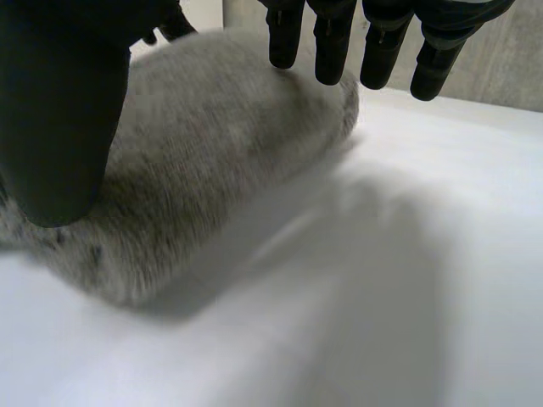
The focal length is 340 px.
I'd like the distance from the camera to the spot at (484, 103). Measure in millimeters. 508 mm
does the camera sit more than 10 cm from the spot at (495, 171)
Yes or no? yes
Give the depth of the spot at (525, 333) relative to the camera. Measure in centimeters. 12.0 cm
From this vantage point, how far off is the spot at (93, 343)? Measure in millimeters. 123 mm
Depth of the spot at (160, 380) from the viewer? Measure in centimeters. 11.3 cm
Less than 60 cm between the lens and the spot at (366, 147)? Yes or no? yes
